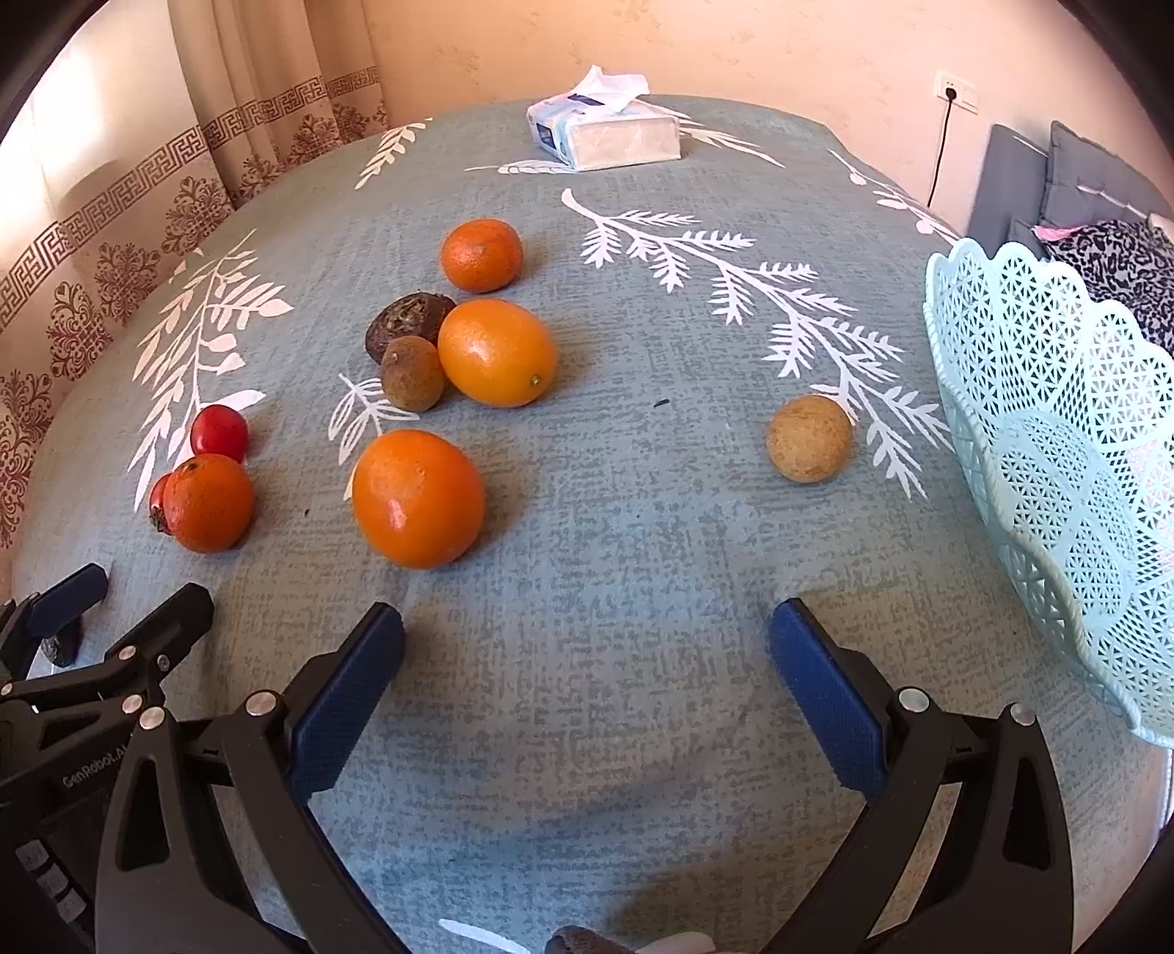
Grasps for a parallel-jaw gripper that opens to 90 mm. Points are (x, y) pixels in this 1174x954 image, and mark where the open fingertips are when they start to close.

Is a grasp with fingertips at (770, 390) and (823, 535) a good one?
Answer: Yes

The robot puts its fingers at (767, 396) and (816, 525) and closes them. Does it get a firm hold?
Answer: Yes

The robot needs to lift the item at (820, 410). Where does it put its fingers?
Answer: [[737, 422], [869, 488]]

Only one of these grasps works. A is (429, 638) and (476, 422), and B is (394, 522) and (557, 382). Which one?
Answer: A

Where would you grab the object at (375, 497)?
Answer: [[346, 572], [509, 461]]

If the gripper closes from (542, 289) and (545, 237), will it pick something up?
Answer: No

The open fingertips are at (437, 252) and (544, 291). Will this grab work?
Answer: Yes

